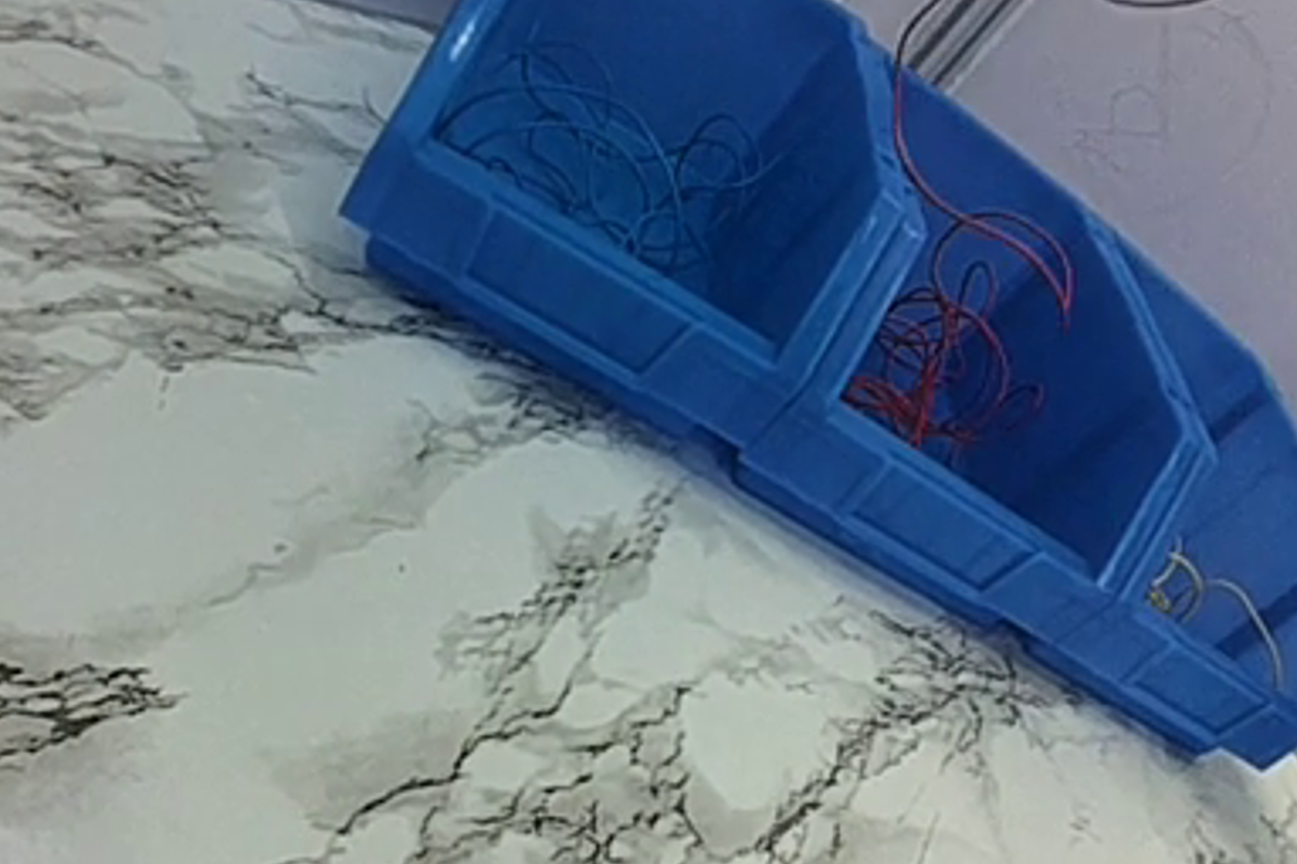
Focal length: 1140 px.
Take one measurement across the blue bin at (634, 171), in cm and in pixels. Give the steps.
Actual size ≈ 15.3 cm
Opposite edges: (440, 32), (871, 281)
Size in pixels = √((871 − 440)² + (281 − 32)²) = 498 px
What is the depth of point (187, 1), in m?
0.418
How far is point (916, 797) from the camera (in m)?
0.348
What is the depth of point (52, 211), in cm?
30.2
